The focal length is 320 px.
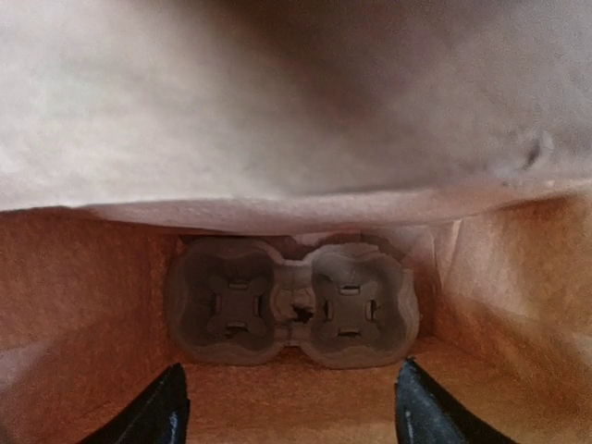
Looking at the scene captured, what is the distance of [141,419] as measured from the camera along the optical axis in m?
0.06

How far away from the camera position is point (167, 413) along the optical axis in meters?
0.07

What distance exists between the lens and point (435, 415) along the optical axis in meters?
0.07
